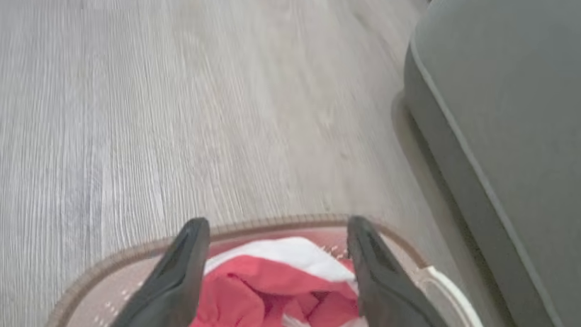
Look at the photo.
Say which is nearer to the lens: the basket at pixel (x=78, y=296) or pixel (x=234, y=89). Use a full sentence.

Weighing the basket at pixel (x=78, y=296) against pixel (x=234, y=89) for camera distance, the nearer is the basket at pixel (x=78, y=296).

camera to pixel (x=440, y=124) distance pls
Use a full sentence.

Pixel (x=440, y=124) is at a depth of 47.8 cm.

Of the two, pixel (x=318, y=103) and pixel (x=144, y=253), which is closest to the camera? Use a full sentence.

For pixel (x=318, y=103) versus pixel (x=144, y=253), closer to the camera is pixel (x=144, y=253).

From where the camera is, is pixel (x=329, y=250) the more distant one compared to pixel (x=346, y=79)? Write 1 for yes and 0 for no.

0

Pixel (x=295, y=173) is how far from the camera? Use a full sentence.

Pixel (x=295, y=173) is at a depth of 48.6 cm.

